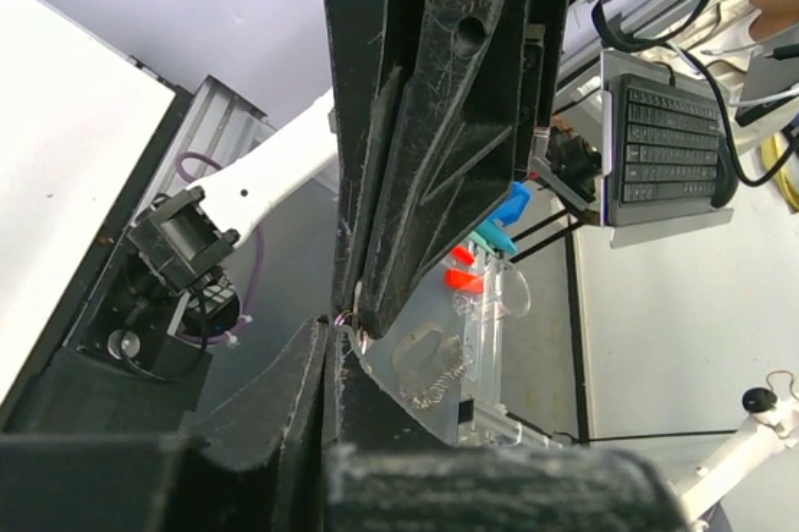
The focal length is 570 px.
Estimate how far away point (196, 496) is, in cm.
4.0
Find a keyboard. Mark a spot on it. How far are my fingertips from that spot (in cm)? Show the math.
Where the fingertips would meet: pixel (328, 334), depth ≈ 14.9 cm
Keyboard: pixel (665, 126), depth ≈ 60.8 cm
Forward = object depth − fingertip depth = 60.8 − 14.9 = 45.9 cm
Right of the fingertips ≈ 34.9 cm
Down from the fingertips ≈ -17.1 cm
Total distance = √(forward² + right² + down²) = √(45.9² + 34.9² + (-17.1)²) = 60.1 cm
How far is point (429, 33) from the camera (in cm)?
14.2
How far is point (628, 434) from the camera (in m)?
2.24
